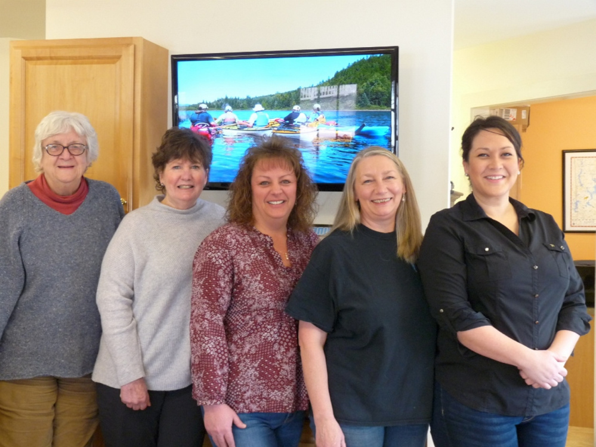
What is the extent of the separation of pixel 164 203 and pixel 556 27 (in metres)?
3.55

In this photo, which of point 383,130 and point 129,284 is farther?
point 383,130

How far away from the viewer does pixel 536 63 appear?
4426mm

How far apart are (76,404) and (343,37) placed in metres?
2.07

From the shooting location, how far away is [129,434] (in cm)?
189

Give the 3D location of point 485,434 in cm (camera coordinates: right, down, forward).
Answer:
(51, 58, 156)

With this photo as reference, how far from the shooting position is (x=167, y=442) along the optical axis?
1.87m

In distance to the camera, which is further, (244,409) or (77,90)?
(77,90)

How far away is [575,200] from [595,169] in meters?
0.36

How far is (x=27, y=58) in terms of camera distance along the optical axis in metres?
2.87

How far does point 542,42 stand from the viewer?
438cm

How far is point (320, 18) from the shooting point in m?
2.91

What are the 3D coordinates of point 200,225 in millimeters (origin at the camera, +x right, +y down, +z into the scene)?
(-346, 6, 2031)

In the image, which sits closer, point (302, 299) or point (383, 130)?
point (302, 299)

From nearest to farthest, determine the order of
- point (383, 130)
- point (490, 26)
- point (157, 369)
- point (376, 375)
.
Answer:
1. point (376, 375)
2. point (157, 369)
3. point (383, 130)
4. point (490, 26)

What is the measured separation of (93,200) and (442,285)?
1332 millimetres

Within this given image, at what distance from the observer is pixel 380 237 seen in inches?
66.9

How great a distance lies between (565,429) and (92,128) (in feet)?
6.24

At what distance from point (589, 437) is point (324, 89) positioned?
9.42 feet

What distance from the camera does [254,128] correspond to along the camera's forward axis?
286cm

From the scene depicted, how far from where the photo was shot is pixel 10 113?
9.53 feet

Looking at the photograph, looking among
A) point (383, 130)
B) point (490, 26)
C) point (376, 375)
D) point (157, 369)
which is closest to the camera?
point (376, 375)

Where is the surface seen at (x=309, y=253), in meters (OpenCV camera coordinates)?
(0.04, 0.10, 1.86)
